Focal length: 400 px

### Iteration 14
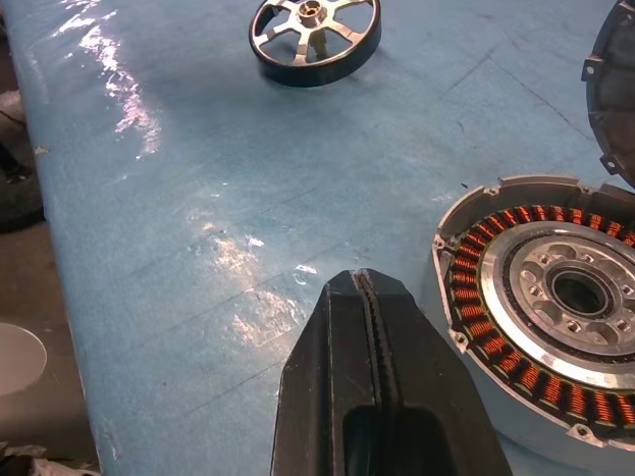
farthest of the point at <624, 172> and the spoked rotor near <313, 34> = The spoked rotor near <313, 34>.
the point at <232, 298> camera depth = 16 centimetres.
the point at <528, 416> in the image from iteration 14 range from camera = 11 centimetres.
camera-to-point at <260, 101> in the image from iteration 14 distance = 24 centimetres.

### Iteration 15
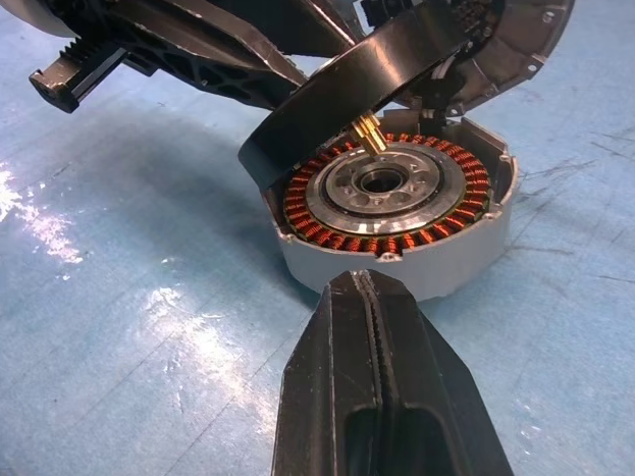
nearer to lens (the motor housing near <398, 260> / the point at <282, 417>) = The point at <282, 417>.
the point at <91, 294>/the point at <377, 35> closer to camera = The point at <377, 35>.
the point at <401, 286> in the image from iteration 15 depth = 8 centimetres.

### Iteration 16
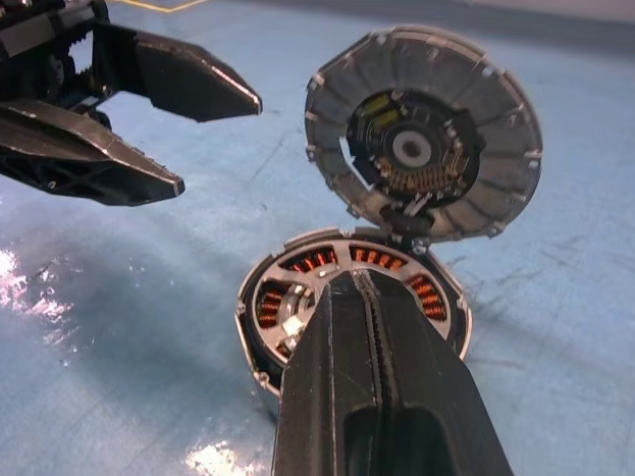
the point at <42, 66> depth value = 15 centimetres.
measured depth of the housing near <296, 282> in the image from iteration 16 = 18 centimetres.
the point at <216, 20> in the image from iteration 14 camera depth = 30 centimetres.
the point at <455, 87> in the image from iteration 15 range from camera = 15 centimetres.
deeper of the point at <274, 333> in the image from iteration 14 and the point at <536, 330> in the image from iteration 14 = The point at <274, 333> in the image from iteration 14.
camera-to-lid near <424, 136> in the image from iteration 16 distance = 15 centimetres.
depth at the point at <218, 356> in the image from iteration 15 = 15 centimetres.
